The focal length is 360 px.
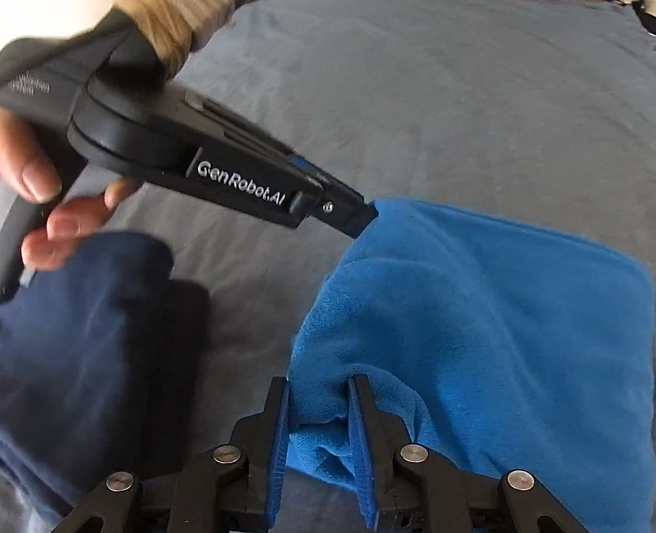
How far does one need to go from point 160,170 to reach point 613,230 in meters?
0.32

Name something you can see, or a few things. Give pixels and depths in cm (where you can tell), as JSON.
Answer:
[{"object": "dark navy garment", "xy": [64, 342], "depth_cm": 14.6}, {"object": "bedspread", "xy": [487, 93], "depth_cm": 38.2}, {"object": "pants", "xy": [516, 331]}]

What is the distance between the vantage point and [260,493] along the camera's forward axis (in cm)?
6.2

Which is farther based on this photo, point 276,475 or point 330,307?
point 330,307

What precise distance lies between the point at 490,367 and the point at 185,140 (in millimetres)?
139

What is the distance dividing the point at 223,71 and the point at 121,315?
21.69 inches

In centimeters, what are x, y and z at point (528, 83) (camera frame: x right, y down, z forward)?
(28.0, -25.9, 39.8)

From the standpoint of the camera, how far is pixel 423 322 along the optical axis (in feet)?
0.46

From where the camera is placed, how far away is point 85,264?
0.544 ft

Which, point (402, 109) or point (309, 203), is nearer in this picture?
point (309, 203)

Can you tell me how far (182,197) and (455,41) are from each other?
0.53m

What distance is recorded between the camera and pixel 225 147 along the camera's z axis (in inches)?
3.70

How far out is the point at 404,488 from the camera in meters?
0.06

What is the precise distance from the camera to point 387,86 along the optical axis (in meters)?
0.41

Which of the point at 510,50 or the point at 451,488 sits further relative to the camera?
the point at 510,50

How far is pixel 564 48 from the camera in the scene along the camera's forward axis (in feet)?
1.65

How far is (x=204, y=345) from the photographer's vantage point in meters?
0.22

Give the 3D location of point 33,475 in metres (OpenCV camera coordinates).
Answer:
(-0.128, 0.088, 0.096)
